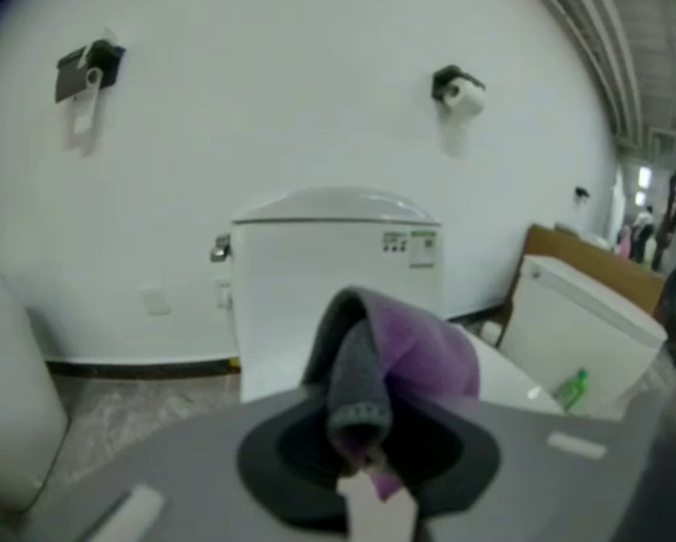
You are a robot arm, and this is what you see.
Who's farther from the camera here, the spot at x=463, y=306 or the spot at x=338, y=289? spot at x=463, y=306
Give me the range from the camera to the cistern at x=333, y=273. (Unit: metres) 0.314
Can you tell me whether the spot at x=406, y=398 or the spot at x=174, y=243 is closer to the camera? spot at x=406, y=398
